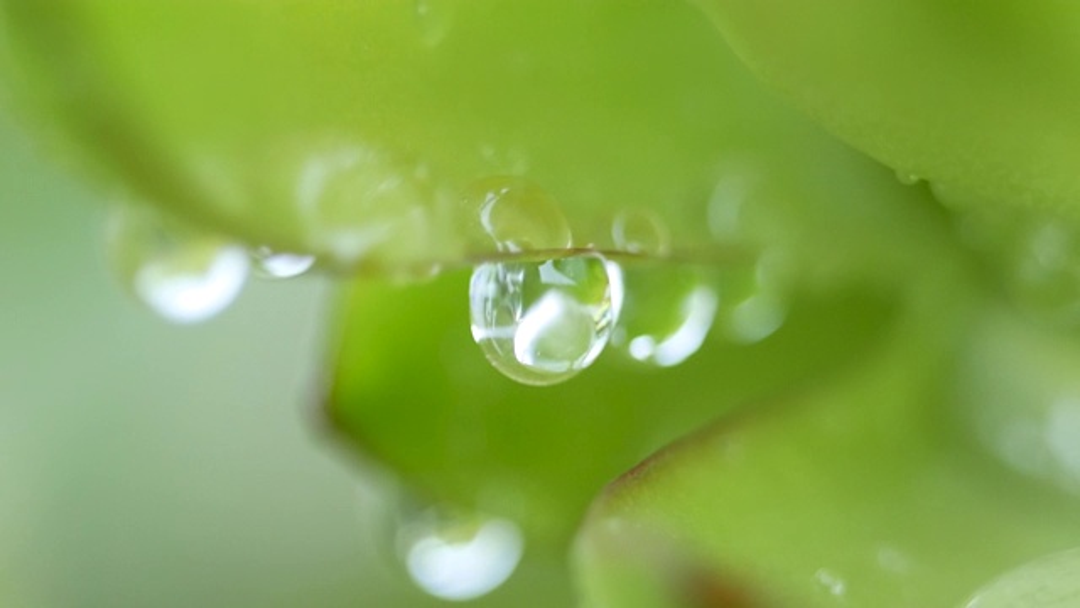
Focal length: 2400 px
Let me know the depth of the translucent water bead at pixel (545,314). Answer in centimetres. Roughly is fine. 5 cm
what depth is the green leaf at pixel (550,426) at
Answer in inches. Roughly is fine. 2 in
